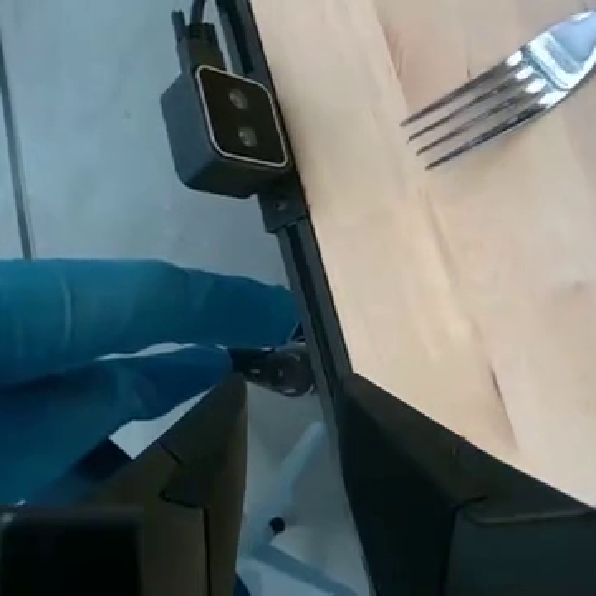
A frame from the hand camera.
Question: With depth held fixed, what translation aligns the gripper with the silver fork, in millimeters? A rough figure will do.
Answer: 84 millimetres to the right and 61 millimetres up in the tool frame.

Question: In the direction the gripper is pointing, how far off is the silver fork, in millimeters? A rough figure will do.
Answer: 94 millimetres ahead.

